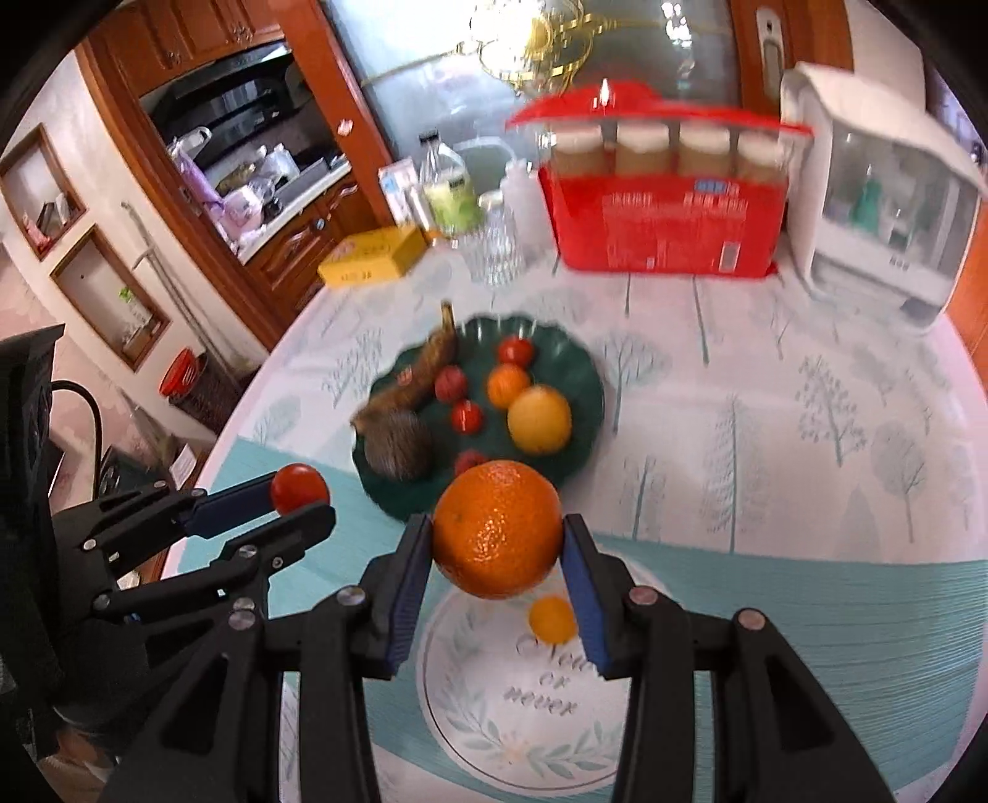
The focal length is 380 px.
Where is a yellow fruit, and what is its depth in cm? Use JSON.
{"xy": [540, 419], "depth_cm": 28.8}
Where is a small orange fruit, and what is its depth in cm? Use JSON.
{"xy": [499, 517], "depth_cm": 10.5}
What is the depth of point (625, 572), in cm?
8.9
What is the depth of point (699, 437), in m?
0.290
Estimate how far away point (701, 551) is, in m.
0.241
